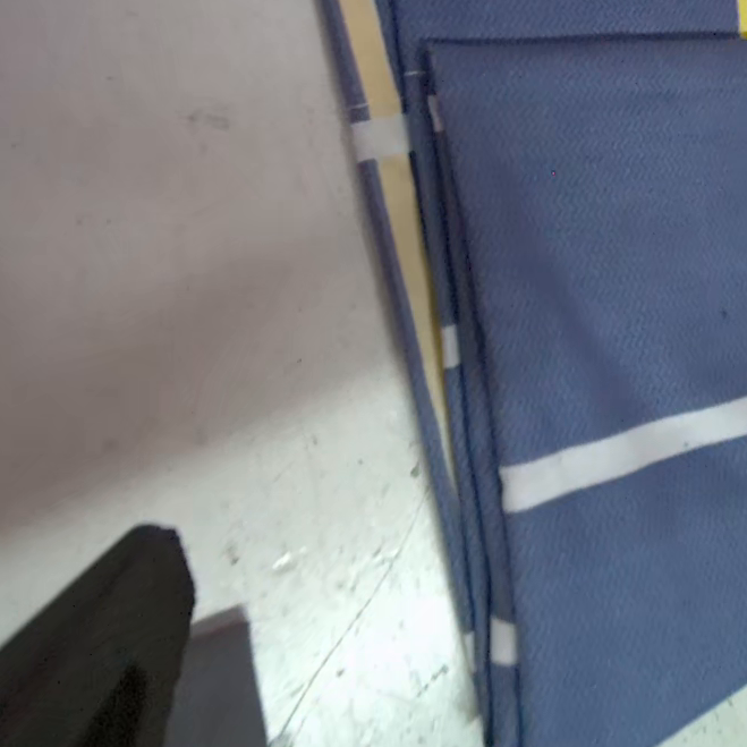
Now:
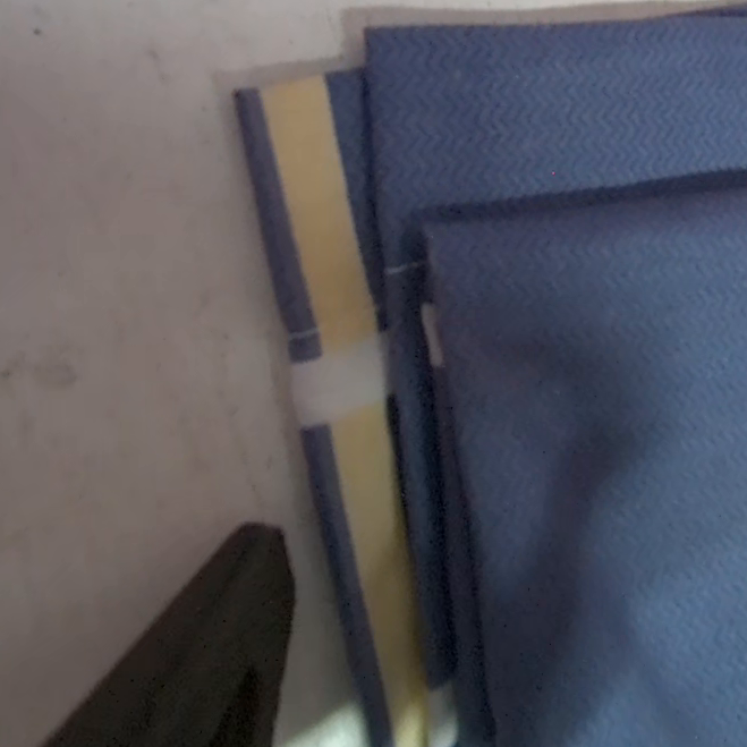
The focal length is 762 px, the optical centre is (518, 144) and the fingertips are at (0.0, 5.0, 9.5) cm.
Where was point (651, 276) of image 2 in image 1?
[569, 85]
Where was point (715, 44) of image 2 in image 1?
out of view
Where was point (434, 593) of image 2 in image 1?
[443, 269]
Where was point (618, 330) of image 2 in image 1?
[551, 118]
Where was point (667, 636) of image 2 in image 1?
[594, 320]
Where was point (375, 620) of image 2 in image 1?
[408, 286]
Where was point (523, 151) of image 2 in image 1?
[486, 10]
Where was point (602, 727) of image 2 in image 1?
[553, 362]
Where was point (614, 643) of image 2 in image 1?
[561, 315]
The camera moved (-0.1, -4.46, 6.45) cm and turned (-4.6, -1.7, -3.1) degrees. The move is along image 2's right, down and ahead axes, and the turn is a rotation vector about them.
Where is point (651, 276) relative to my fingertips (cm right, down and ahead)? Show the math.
In image 1: (569, 85)
Lens distortion: small
With the camera's turn undone = (569, 85) rotated by (4.6, 1.7, 3.1) degrees = (597, 26)
Disparity in y = 26 - 276 = -250 px
Pixels from centre = 26 - 144 = -118 px
Depth = (focal length · move down - pixels from centre · move ahead) / disparity = (762 · (-4.46) - (-118) · 6.45) / (-250) = (-3398.52 - (-761.1)) / (-250) = -2637.42 / (-250) = 10.5 cm
Right of the camera = (x - centre x) · depth / focal length = (651 - 518) · 10.5 / 762 = 1.8 cm
Down from the camera = (y - centre y) · depth / focal length = (276 - 144) · 10.5 / 762 = 1.8 cm
From the fingertips = (right, down, depth) - fingertips = (1.8, 1.8, 10.5) - (0.0, 5.0, 9.5) = (1.8, -3.2, 1.0) cm
If I closed now, would that point be between the fingertips? no
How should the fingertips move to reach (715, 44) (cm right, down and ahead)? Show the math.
In image 1: out of view, so can't triangulate
Estimated depth ≈ 12.2 cm
Right of the camera = (x - centre x) · depth / focal length = (715 - 518) · 12.2 / 762 = 3.2 cm
Down from the camera = (y - centre y) · depth / focal length = (44 - 144) · 12.2 / 762 = -1.6 cm
From the fingertips = (right, down, depth) - fingertips = (3.2, -1.6, 12.2) - (0.0, 5.0, 9.5) = (3.2, -6.6, 2.7) cm
If I closed now, would that point be between the fingertips? no
